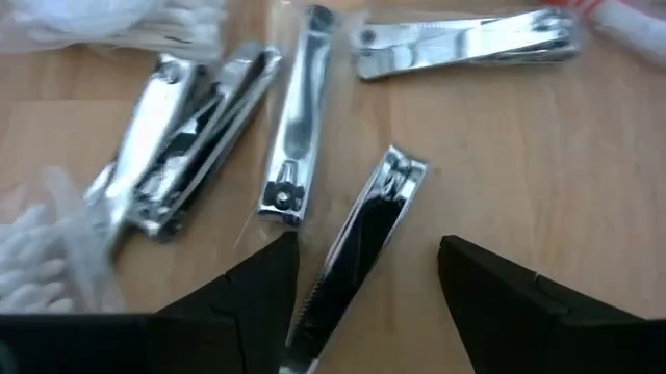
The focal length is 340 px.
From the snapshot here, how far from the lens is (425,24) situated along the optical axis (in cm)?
11.7

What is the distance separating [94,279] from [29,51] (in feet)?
0.275

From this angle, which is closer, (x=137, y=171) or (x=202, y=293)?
(x=202, y=293)

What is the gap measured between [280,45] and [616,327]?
11.7 cm

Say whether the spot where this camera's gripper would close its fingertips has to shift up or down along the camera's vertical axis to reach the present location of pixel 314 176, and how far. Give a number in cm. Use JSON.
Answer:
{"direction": "up", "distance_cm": 2.3}

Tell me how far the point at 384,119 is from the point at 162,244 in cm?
8.4

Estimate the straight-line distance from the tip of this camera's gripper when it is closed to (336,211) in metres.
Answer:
0.015

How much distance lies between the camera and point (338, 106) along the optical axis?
116 mm

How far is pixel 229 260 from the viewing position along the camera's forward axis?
10.7 centimetres

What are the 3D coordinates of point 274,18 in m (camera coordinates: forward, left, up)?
(0.121, 0.022, 0.062)

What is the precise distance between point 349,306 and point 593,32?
133 millimetres

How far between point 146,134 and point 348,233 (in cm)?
7.2

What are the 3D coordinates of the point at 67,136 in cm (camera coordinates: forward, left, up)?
(11.4, 9.2, 1.8)

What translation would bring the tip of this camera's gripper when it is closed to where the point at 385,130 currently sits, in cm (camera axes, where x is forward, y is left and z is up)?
(0.6, -0.7, 3.9)

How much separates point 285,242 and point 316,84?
0.054 m

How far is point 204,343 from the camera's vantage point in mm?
46

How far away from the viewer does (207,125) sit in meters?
0.109

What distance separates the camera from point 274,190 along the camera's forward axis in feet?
0.345

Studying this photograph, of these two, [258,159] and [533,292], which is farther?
[258,159]

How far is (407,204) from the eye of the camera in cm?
10.4

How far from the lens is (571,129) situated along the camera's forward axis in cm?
11.6

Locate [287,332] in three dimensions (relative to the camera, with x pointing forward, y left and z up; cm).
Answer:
(9.1, 1.3, -3.9)

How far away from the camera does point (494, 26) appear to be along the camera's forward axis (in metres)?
0.115

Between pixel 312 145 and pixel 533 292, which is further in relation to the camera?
pixel 312 145

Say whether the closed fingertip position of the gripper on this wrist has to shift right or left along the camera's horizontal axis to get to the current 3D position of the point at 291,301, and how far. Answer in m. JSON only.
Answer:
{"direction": "left", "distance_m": 0.022}
